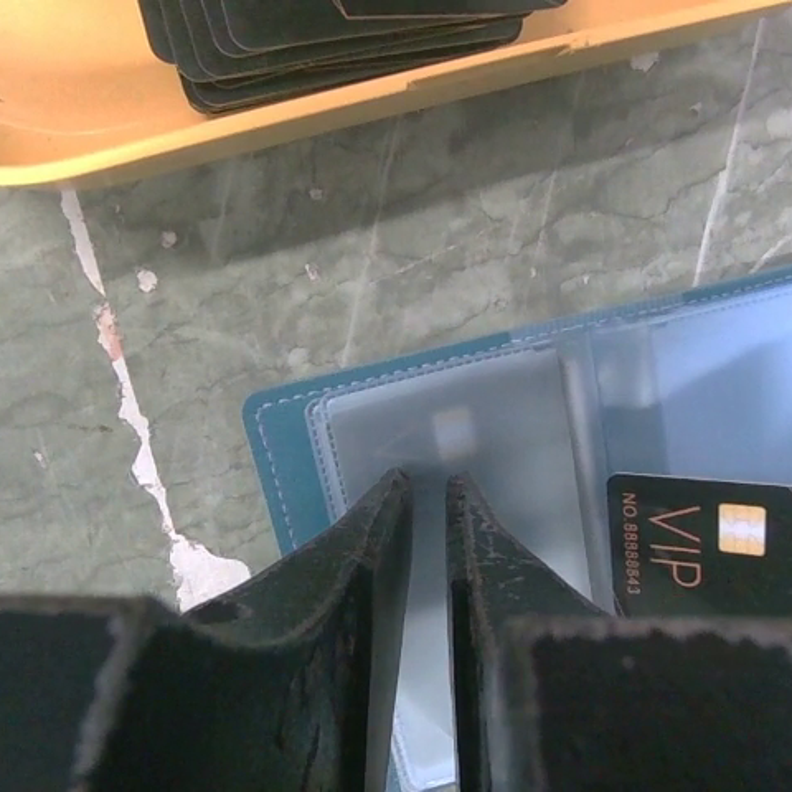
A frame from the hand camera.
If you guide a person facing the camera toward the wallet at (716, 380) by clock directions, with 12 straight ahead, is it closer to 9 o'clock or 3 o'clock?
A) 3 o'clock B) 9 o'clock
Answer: B)
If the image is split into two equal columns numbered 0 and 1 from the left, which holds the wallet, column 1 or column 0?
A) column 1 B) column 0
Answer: A)
